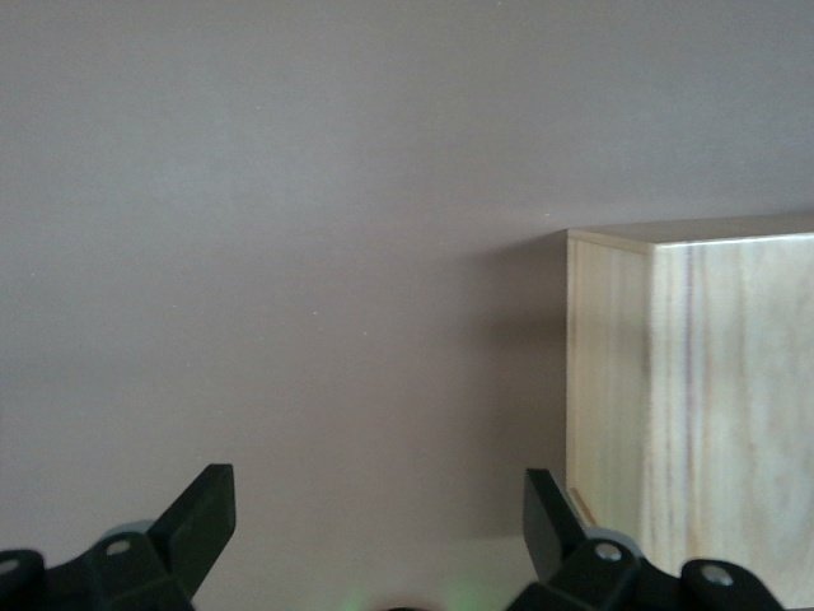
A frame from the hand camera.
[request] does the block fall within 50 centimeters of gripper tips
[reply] yep
